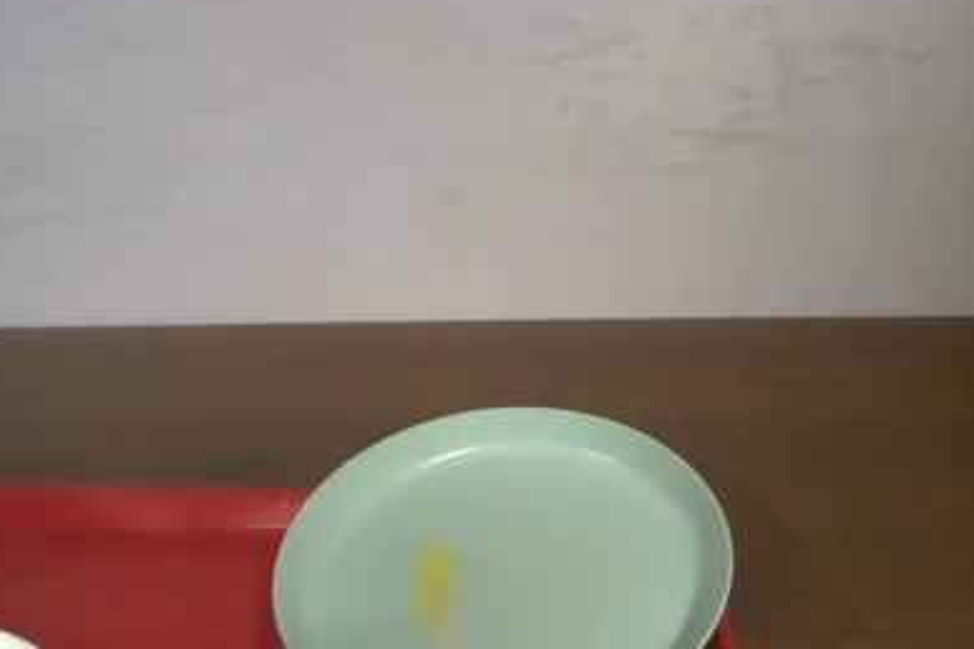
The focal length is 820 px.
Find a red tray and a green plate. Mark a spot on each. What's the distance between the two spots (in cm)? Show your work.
Red tray: at (119, 572), depth ≈ 37.2 cm
Green plate: at (504, 577), depth ≈ 34.9 cm
Offset in the image plane ≈ 17.8 cm
Depth offset = 37.2 − 34.9 = 2.3 cm
Distance = √(offset in the image plane² + depth offset²) = √(17.8² + 2.3²) = 17.9 cm
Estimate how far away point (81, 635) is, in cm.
33.8
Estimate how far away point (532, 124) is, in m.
0.554
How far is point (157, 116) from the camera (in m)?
0.556
